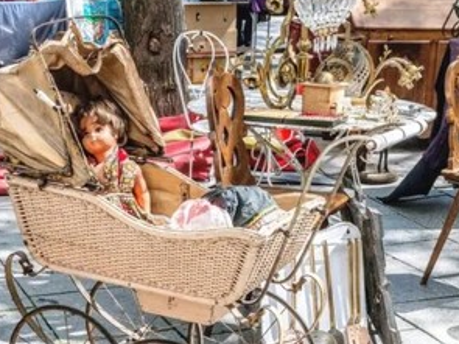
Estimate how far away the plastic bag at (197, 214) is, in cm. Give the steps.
Opposite edges: (169, 221), (230, 217)
Physical span ≈ 23.0 cm
Apparent span = sqrt((230 - 169)^2 + (221 - 217)^2) = 61 px
Focal length ≈ 940 px
Depth = focal length * physical span / apparent span = 940 * 23.0 / 61 = 354.4 cm
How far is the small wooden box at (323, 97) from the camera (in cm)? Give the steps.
Opposite edges: (301, 98), (344, 98)
Physical span ≈ 22.8 cm
Apparent span = 344 - 301 = 43 px
Depth = focal length * physical span / apparent span = 940 * 22.8 / 43 = 498.4 cm
